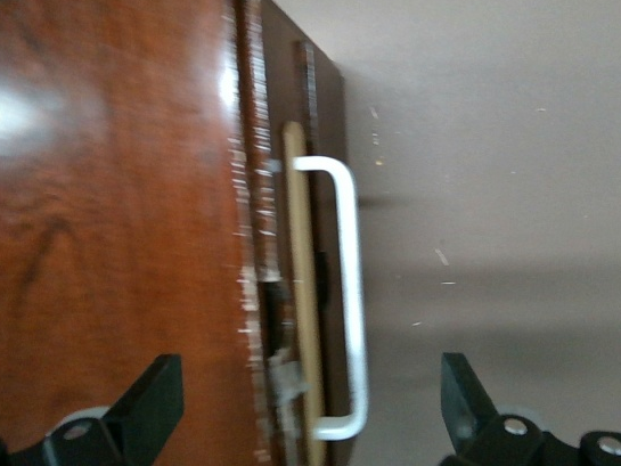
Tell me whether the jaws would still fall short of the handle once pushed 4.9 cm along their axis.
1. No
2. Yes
2.
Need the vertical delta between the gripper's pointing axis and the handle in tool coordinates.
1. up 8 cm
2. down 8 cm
2.
